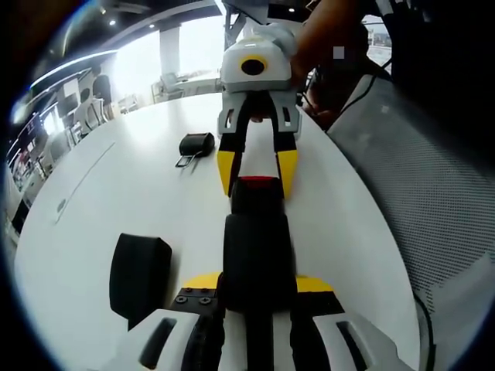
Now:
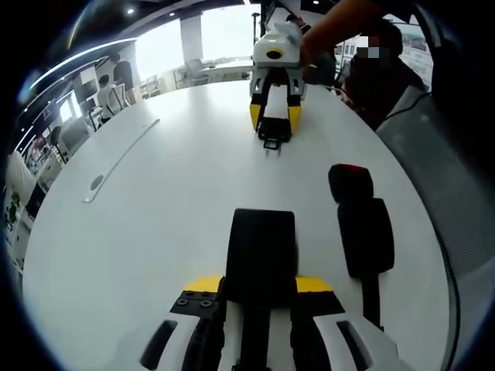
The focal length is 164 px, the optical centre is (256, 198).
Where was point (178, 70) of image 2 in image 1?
[156, 84]
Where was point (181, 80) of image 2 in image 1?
[158, 94]
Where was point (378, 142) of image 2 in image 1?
[327, 142]
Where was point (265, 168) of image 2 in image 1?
[177, 183]
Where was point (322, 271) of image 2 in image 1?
hidden
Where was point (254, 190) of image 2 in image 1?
[159, 207]
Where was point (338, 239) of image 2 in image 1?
hidden
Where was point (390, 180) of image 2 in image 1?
[332, 183]
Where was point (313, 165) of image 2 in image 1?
hidden
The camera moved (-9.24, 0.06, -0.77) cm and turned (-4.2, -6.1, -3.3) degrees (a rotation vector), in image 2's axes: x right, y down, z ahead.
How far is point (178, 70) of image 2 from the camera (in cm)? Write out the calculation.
Match in image 1: (156, 84)
Lens distortion: too large to triangulate
Depth ≈ 280.7 cm
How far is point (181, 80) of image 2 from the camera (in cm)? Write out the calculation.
Match in image 1: (158, 94)
Lens distortion: too large to triangulate
Depth ≈ 301.7 cm
